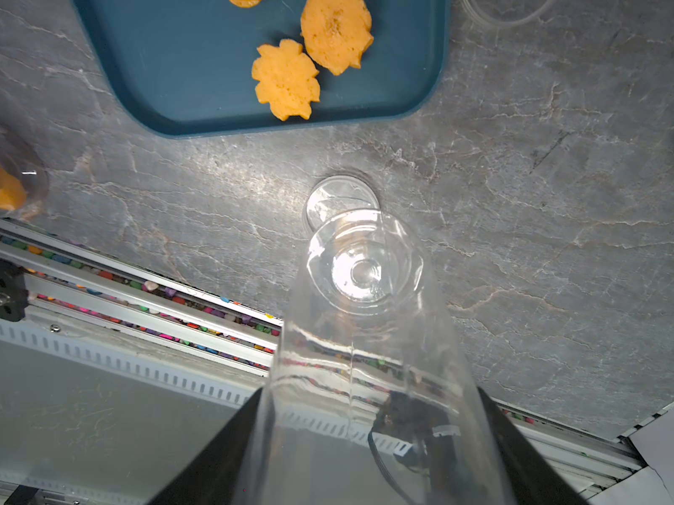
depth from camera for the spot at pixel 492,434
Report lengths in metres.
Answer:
0.07 m.
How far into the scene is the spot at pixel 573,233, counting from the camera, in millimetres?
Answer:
226 mm.
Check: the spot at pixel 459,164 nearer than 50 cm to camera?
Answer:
Yes.
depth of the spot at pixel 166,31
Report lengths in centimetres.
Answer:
19 cm.
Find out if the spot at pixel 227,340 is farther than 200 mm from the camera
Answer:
Yes.
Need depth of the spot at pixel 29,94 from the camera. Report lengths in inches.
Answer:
9 in.
